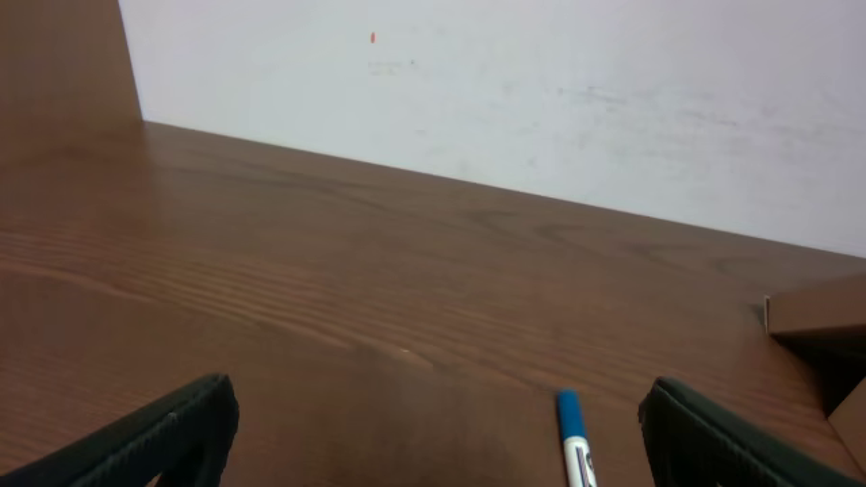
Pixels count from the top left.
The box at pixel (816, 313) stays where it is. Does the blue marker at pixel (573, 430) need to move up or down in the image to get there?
up
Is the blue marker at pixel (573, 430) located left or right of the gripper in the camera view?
right
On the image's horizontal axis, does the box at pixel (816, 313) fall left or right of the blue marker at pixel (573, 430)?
right
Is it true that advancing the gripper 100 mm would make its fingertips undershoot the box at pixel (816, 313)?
yes
